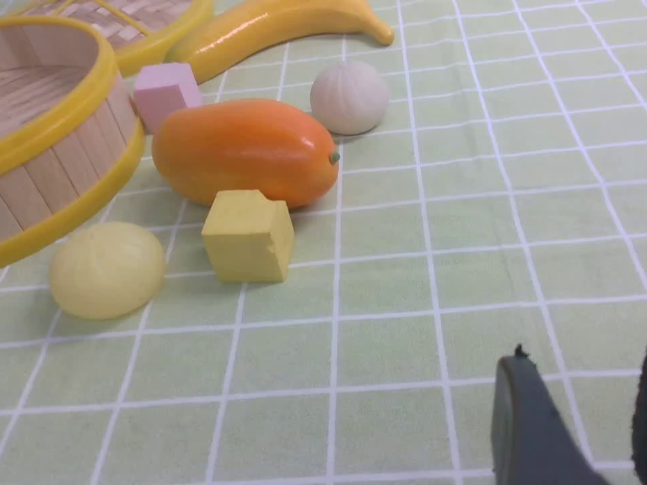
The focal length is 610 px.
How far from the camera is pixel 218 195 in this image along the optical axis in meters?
0.316

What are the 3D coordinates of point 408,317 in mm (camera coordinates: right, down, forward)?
(39, 35, 281)

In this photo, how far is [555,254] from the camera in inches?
11.62

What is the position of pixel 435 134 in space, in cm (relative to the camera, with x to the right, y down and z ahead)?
(7.0, -6.7, 38.0)

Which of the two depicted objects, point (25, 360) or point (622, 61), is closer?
point (25, 360)

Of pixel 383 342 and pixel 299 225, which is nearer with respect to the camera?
pixel 383 342

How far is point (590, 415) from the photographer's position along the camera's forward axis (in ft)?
0.765

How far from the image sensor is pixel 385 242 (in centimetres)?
31.8

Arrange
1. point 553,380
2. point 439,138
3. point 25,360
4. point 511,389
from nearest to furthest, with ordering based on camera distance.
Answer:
point 511,389
point 553,380
point 25,360
point 439,138

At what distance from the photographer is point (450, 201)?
1.093 feet

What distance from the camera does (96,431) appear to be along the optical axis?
266 millimetres

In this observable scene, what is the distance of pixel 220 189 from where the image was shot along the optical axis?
331 mm

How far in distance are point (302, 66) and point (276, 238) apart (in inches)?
8.52

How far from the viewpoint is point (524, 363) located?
10.4cm

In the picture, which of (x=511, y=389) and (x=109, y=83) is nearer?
(x=511, y=389)

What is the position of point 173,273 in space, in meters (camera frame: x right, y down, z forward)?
(-0.080, 0.017, 0.329)

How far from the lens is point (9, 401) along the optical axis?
286mm

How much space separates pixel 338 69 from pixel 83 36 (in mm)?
178

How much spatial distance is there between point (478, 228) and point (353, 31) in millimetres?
243

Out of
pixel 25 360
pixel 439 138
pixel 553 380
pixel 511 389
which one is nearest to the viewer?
pixel 511 389

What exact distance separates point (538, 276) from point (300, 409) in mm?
128

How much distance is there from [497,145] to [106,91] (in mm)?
236

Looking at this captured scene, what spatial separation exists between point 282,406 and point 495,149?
7.88 inches
